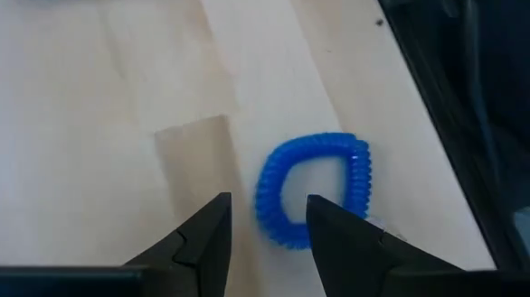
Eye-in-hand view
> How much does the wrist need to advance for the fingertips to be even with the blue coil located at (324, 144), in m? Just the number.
0.023
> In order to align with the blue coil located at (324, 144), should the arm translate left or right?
right
